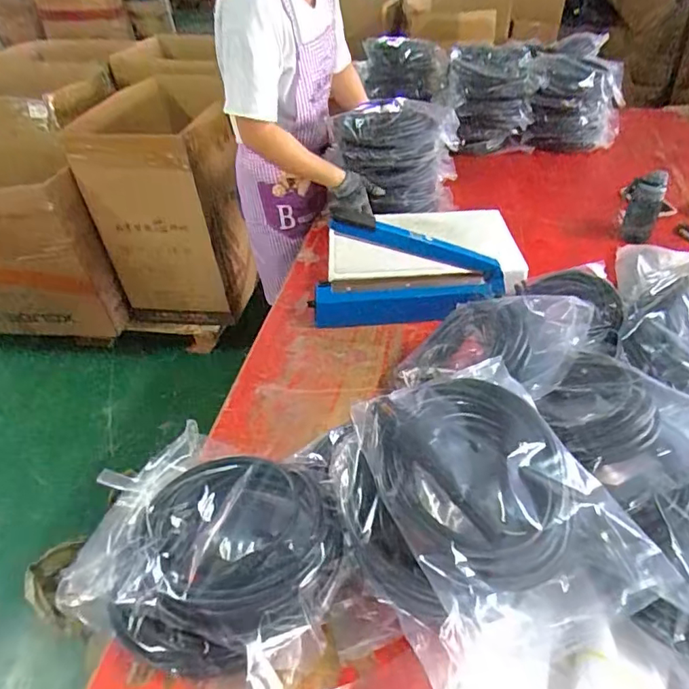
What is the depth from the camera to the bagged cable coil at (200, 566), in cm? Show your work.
Opposite edges: (96, 480), (337, 577)
Physical span across the line of sight ≈ 33.3 cm
Span in pixels = √((337 − 96)² + (577 − 480)²) = 260 px
Focal length ≈ 520 px
Distance from the camera = focal length × physical span ÷ span in pixels = 520 × 33.3 ÷ 260 = 66.6 cm
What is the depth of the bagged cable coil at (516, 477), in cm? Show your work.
Opposite edges: (400, 389), (596, 619)
Physical span across the line of sight ≈ 35.9 cm
Span in pixels = √((596 − 400)² + (619 − 389)²) = 302 px
Distance from the camera = focal length × physical span ÷ span in pixels = 520 × 35.9 ÷ 302 = 61.8 cm
